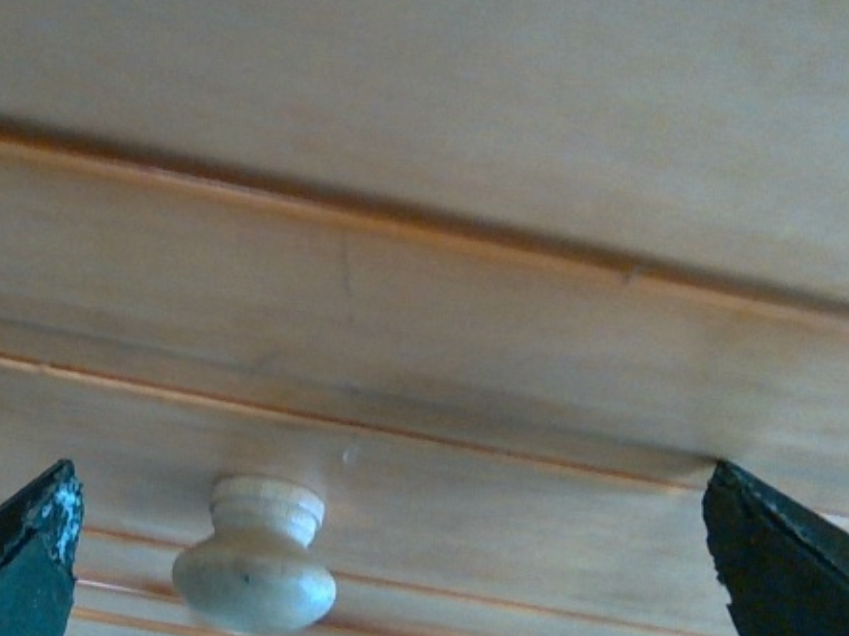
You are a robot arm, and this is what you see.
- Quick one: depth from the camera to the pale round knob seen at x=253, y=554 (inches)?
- around 4.2 in
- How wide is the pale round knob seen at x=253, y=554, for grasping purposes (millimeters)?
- around 19 mm
